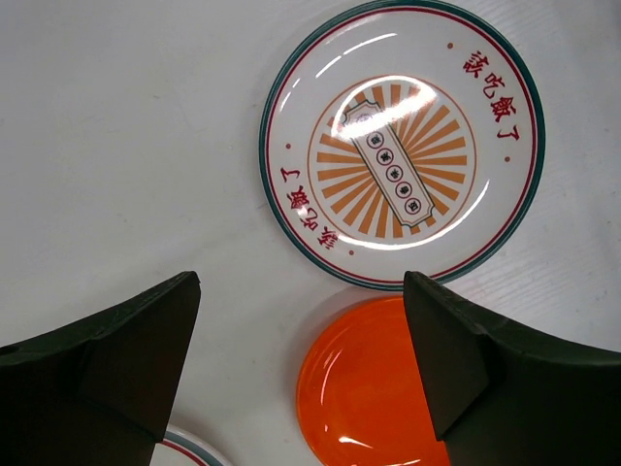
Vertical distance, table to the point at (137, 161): 0.000 metres
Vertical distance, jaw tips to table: 0.113 metres
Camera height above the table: 0.258 metres
